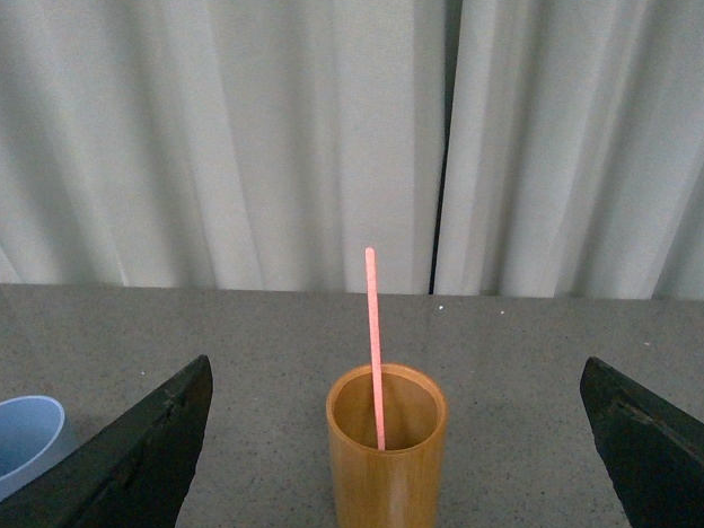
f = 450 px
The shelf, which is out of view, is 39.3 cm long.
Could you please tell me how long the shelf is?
39.3 cm
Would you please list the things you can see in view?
There is a brown cup, a pink stick, a light blue container, two dark gripper fingers, a grey surface and pale curtains.
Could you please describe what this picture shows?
A brown cup with a thin pink stick standing in it sits on a grey surface between two dark gripper fingers, with a blue container at the left and pale curtains behind.
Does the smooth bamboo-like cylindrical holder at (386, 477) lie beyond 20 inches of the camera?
no
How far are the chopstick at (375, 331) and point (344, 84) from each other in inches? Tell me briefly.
About 12.8 inches.
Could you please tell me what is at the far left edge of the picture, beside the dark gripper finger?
A light blue, round-rimmed container
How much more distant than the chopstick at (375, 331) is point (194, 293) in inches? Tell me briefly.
About 13.8 inches.
